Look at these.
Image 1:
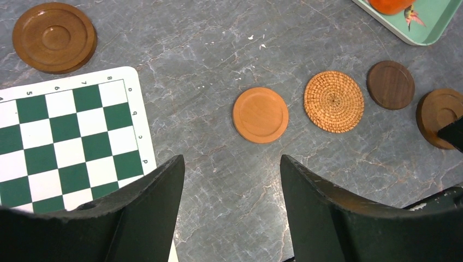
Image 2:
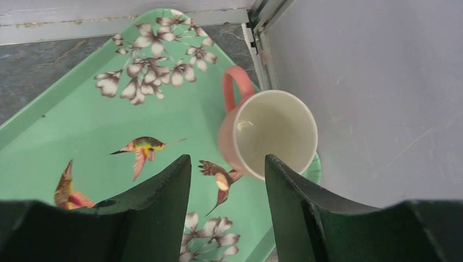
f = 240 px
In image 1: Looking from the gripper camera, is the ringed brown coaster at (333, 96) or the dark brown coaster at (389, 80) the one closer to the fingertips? The ringed brown coaster
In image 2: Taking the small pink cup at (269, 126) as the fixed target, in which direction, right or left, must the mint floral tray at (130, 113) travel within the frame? Right
